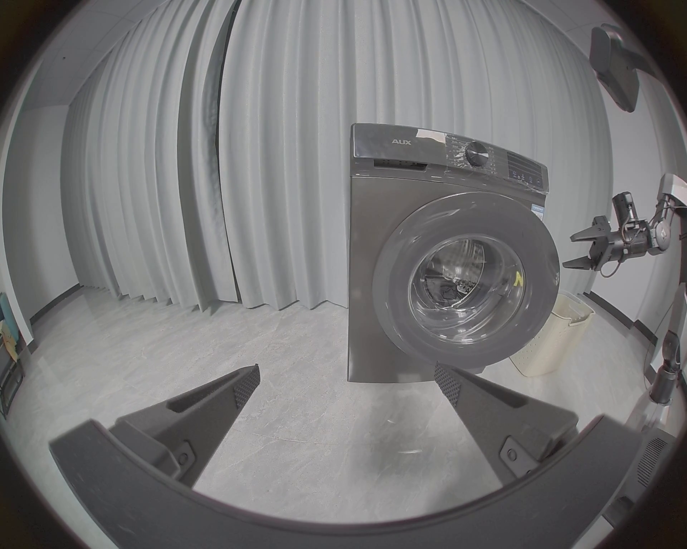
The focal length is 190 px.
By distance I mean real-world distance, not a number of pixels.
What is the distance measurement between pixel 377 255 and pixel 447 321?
32.7 centimetres

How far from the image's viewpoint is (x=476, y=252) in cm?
49.7

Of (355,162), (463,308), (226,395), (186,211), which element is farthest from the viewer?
(186,211)

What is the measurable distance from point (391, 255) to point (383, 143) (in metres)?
0.251

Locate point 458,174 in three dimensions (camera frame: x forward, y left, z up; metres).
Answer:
(0.354, -0.267, 0.231)

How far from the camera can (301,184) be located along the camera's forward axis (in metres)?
0.851

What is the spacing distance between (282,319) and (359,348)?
2.084 ft

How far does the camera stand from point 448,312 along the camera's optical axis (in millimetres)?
567

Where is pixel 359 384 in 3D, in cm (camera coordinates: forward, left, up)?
(66.7, -6.6, -43.8)

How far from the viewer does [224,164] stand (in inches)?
30.45

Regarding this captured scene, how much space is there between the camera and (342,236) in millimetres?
963

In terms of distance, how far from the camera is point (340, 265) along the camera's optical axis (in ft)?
3.427

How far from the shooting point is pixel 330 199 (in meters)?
0.911

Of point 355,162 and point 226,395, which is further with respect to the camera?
point 355,162

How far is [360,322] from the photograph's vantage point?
0.535 metres

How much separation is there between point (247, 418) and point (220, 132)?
1.284m

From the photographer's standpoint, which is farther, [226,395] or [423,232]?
[423,232]

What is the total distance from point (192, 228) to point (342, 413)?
115.9 centimetres

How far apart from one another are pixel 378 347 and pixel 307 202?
747 millimetres

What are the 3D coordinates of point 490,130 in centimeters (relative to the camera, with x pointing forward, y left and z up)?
(67.8, -80.4, 78.3)

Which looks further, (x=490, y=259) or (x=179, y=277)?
(x=179, y=277)

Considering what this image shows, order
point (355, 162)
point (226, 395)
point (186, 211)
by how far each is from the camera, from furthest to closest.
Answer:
point (186, 211)
point (355, 162)
point (226, 395)

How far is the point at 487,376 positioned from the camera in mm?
626
